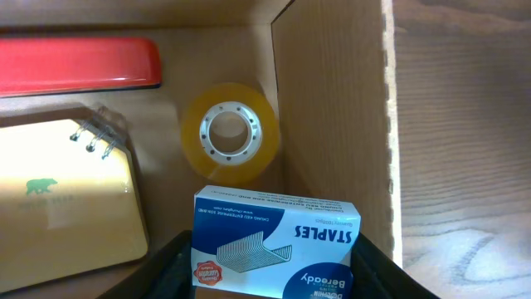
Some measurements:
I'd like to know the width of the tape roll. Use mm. 54 millimeters.
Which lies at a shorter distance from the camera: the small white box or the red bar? The small white box.
